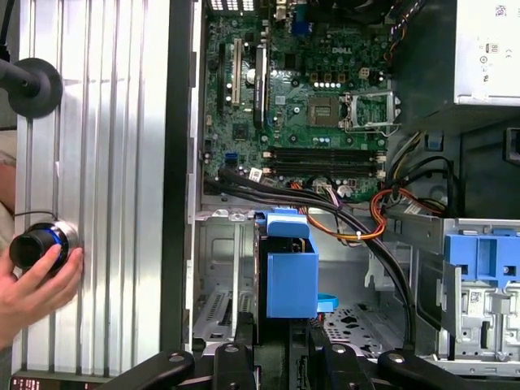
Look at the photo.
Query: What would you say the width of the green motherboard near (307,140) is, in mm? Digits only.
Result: 243
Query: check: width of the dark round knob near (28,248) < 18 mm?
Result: nope
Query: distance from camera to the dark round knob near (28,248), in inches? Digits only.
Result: 16.0
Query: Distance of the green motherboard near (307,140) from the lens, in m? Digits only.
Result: 0.432
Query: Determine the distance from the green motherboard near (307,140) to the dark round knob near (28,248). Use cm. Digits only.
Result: 38.8
